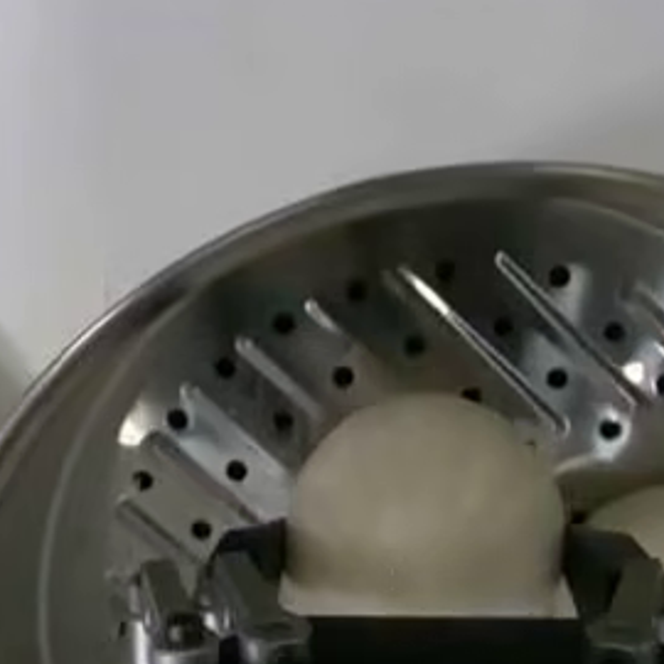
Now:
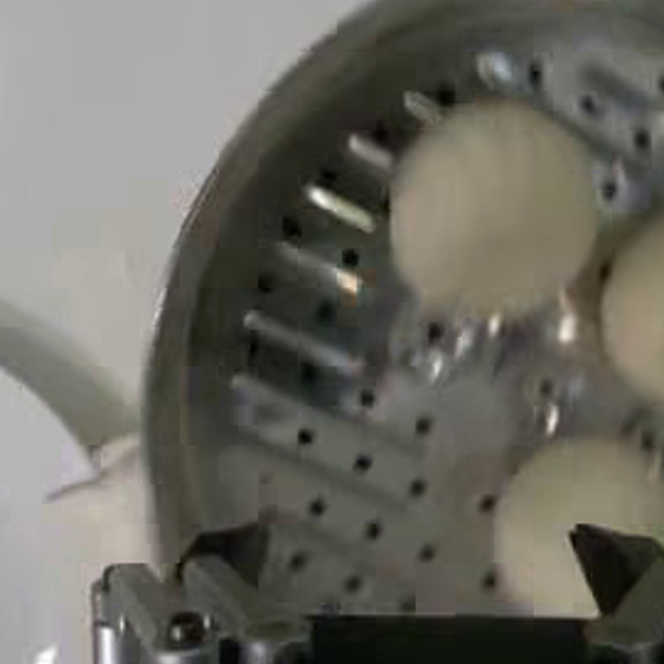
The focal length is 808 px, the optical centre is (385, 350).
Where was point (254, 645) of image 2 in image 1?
on the gripper
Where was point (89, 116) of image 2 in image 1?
[107, 129]
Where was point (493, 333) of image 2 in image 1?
hidden
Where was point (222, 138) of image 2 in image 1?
[240, 193]
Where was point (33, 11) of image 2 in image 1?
[81, 2]
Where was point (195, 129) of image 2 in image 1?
[215, 175]
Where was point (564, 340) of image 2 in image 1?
hidden
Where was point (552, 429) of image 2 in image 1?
out of view
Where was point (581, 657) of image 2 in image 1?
on the gripper
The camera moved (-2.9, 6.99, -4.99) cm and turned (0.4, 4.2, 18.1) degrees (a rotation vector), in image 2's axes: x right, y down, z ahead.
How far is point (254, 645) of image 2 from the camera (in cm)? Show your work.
Match in image 1: it moves with the camera, so can't triangulate
Depth by eye ~ 14.5 cm
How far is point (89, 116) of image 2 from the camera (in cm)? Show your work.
Match in image 1: (107, 129)
Lens distortion: small
With the camera's turn undone = (107, 129) rotated by (-0.4, -4.2, -18.1) degrees = (-16, 238)
Disparity in y = 238 - 116 = 122 px
Pixels from centre = 238 - 350 = -112 px
Depth = (focal length * move down - pixels from centre * move ahead) / disparity = (808 * 6.99 - (-112) * (-4.99)) / 122 = (5647.92 - 558.88) / 122 = 5089.04 / 122 = 41.7 cm
